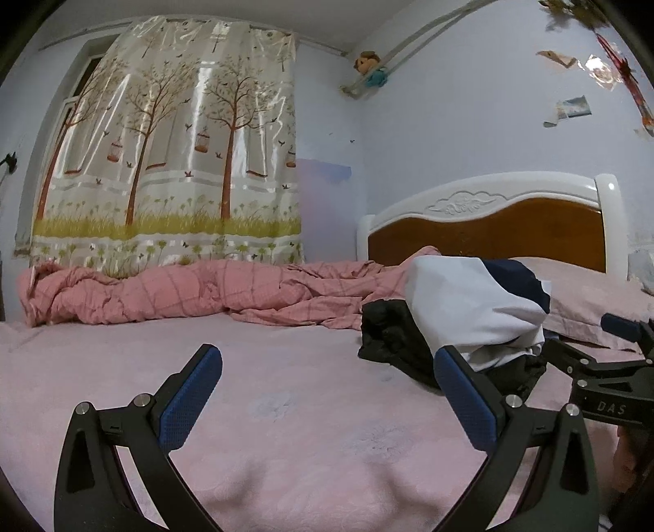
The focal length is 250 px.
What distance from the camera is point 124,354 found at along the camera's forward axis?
1.316 ft

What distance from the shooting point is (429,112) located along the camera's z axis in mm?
1089

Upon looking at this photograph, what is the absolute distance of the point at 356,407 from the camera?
0.968 ft

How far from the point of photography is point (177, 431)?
6.2 centimetres

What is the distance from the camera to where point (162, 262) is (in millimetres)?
923

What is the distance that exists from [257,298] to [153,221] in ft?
2.053

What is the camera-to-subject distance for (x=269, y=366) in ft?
1.418

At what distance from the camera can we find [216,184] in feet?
3.538

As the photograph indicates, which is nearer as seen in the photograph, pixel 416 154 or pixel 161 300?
pixel 161 300

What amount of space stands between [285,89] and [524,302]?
166.2 cm

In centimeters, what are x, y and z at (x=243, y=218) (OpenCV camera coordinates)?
(-40.1, -26.4, 115.6)

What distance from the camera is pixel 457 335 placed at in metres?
0.274

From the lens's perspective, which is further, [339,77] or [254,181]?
[339,77]

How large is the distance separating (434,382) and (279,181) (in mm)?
1226

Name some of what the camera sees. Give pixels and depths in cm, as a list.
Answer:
- crumpled pink checked quilt (164,291): 75.5 cm
- tree-print curtain (172,164): 92.7 cm

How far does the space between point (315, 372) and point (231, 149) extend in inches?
46.47

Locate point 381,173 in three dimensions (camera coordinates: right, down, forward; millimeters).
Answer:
(348, -626, 1465)

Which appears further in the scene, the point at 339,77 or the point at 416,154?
the point at 339,77
